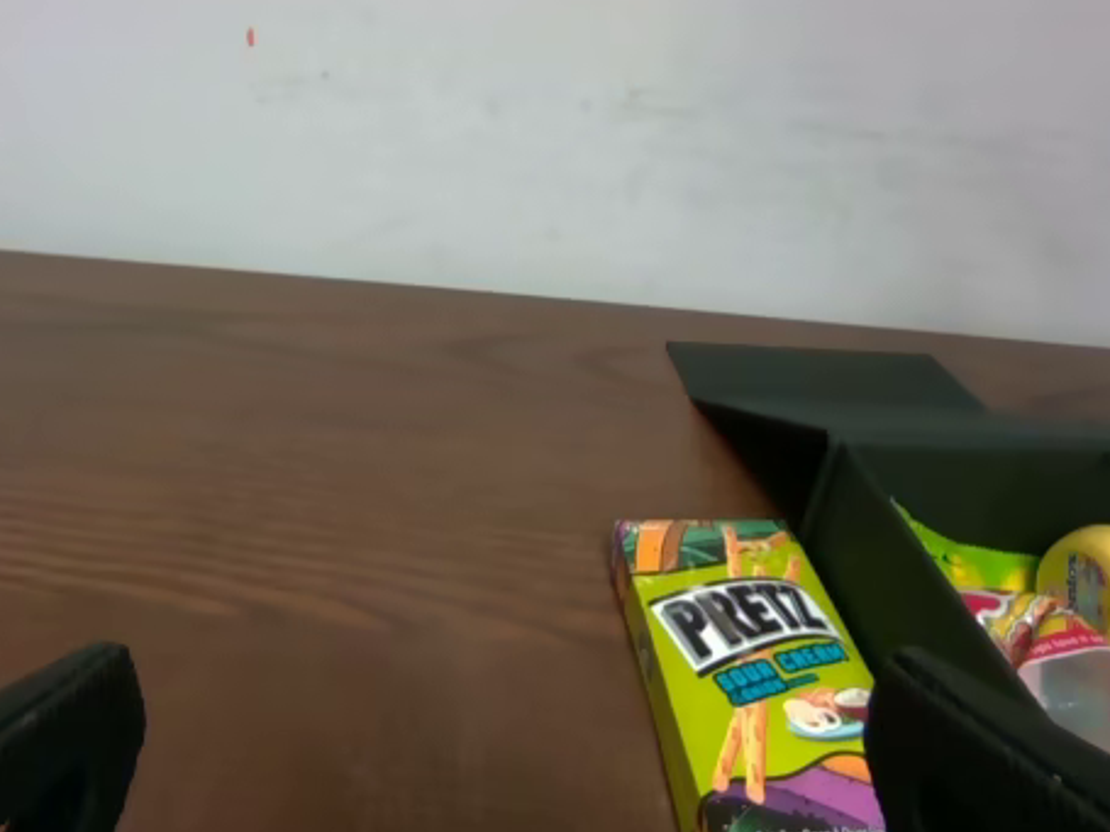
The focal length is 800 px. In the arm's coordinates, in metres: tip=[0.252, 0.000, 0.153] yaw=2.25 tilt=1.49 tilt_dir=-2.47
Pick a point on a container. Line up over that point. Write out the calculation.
Container: at (1079, 494)
Where the gripper would land: below the image
Error right in the image ≈ 0.262 m
Error up in the image ≈ 0.210 m
Image right, in the arm's axes = (cos(yaw), sin(yaw)) = (cos(2.25), sin(2.25)) = (-0.628, 0.778)
Image up, in the arm's axes = (-sin(yaw), cos(yaw)) = (-0.778, -0.628)
Move = error right · image right + error up · image up = 0.262 · (-0.628, 0.778) + 0.210 · (-0.778, -0.628) = (-0.328, 0.072) m
Target = tip + move = (0.252, 0.000) + (-0.328, 0.072) = (-0.076, 0.072) m
Length of the move = √((-0.328)² + 0.072²) = 0.336 m
Lined up to begin with (within 0.02 m)? 0.336 ≥ 0.02, so no
